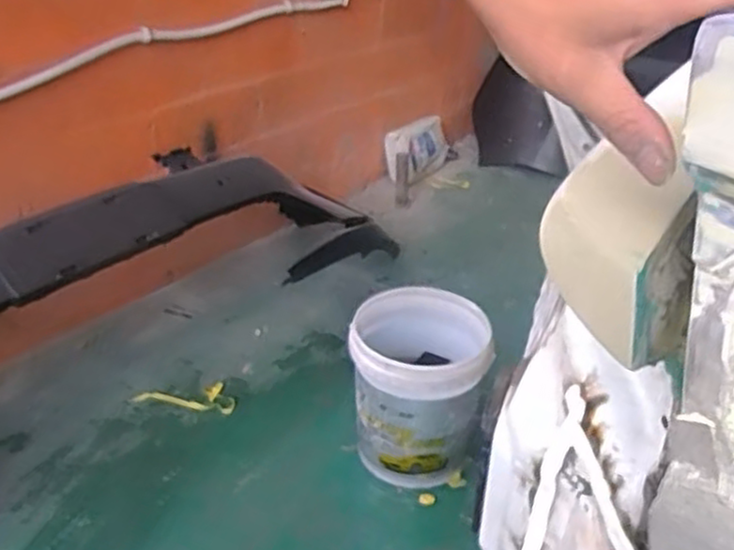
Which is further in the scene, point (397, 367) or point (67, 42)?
point (67, 42)

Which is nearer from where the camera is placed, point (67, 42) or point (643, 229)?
point (643, 229)

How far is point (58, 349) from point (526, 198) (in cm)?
165.6

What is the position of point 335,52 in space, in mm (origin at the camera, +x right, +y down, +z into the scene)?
(-103, -728, 2331)

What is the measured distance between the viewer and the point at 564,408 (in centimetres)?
58.1

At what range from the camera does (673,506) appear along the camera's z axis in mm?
267

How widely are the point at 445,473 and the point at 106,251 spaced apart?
0.839 metres

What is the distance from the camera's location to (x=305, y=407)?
1.713 m

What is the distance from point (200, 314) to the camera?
2.019 metres

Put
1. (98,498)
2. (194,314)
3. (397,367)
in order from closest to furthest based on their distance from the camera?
(397,367)
(98,498)
(194,314)

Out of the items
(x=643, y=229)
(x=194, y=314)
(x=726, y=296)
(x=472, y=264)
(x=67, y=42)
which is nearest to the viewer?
(x=726, y=296)

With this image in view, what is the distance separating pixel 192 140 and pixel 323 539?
1.135m

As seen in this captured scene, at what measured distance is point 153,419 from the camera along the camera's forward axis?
1676 mm

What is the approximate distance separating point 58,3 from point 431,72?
1.453 metres

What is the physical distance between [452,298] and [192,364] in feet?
2.395

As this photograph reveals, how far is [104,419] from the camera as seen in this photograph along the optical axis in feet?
5.484

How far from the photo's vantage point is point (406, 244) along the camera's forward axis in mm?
2350

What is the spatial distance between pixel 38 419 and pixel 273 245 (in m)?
0.888

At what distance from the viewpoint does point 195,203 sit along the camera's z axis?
160.0 centimetres

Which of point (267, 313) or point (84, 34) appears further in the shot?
point (267, 313)

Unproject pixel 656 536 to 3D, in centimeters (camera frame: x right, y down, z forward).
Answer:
(10.7, 9.6, 26.3)

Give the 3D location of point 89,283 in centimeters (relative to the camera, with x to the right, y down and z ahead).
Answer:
(-80.7, 2.6, 207.7)

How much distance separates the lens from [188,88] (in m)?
1.934
